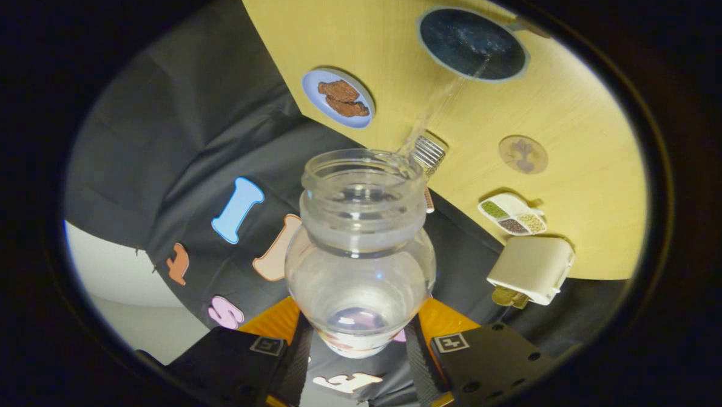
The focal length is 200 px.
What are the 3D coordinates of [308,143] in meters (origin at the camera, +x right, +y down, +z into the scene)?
(-0.200, -0.264, 0.713)

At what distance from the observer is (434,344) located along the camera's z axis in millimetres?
61

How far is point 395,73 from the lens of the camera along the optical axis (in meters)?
0.265

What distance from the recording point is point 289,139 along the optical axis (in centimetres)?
71.5

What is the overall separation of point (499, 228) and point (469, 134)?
0.385 metres

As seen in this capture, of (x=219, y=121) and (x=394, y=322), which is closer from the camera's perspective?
(x=394, y=322)

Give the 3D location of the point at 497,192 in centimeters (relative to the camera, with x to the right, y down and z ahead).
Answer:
(31.4, -3.4, 37.9)

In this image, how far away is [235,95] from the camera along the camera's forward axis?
669 millimetres

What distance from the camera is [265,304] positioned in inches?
25.30

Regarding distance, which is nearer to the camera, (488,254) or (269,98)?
(488,254)

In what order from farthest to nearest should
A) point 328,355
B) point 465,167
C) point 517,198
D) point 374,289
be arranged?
point 328,355
point 465,167
point 517,198
point 374,289

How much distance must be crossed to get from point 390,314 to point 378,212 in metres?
0.053

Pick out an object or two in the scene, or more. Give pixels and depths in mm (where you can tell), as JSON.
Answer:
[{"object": "dark cup", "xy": [472, 44]}, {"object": "clear bottle", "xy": [361, 254]}, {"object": "tabletop", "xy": [587, 107]}, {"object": "coaster", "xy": [523, 153], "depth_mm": 238}]

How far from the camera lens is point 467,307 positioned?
614mm

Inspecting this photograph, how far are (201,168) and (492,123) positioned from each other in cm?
110.7

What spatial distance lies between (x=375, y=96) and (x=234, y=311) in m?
1.060

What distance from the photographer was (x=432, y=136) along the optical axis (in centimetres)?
36.6

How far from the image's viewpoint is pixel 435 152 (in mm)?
380
